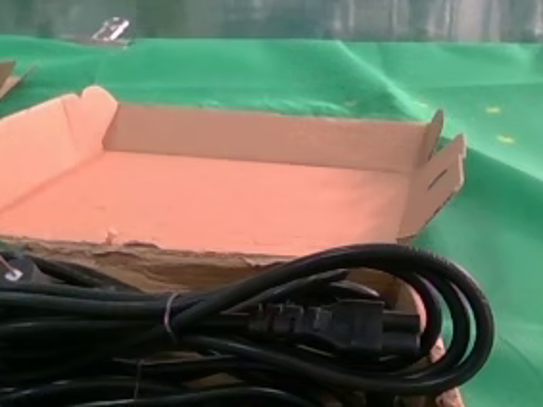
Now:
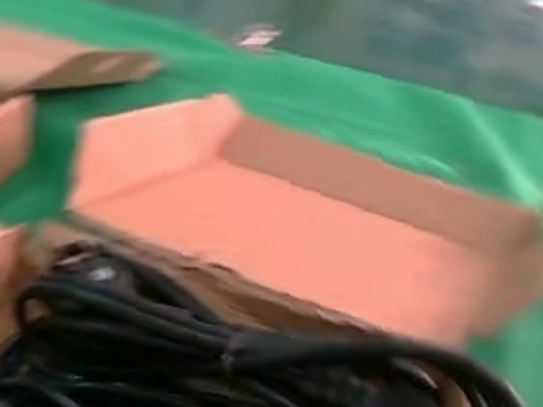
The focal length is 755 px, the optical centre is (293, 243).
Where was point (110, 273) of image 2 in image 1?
[22, 272]
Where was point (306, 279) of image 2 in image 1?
[225, 237]
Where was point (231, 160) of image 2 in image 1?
[120, 149]
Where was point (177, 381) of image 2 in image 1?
[121, 361]
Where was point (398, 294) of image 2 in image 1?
[320, 229]
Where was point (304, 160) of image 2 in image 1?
[192, 130]
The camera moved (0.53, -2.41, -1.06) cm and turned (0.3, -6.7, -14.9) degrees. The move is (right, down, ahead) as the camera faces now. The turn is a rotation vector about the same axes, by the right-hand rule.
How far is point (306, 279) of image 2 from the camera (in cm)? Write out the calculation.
Match in image 1: (225, 237)
Lens distortion: small
Corrected for the turn = (225, 237) rotated by (-0.3, 6.7, 14.9) degrees = (316, 235)
Disparity in y = 235 − 279 = -44 px
Pixels from centre = 235 − 243 = -8 px
Depth = (focal length × move down − pixels from centre × move ahead) / disparity = (755 × (-2.41) − (-8) × (-1.06)) / (-44) = (-1819.55 − 8.48) / (-44) = -1828.03 / (-44) = 41.5 cm
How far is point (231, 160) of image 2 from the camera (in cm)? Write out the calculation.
Match in image 1: (120, 149)
Lens distortion: small
Corrected for the turn = (120, 149) rotated by (-0.3, 6.7, 14.9) degrees = (239, 125)
Disparity in y = 125 − 160 = -35 px
Pixels from centre = 125 − 243 = -118 px
Depth = (focal length × move down − pixels from centre × move ahead) / disparity = (755 × (-2.41) − (-118) × (-1.06)) / (-35) = (-1819.55 − 125.08) / (-35) = -1944.63 / (-35) = 55.6 cm
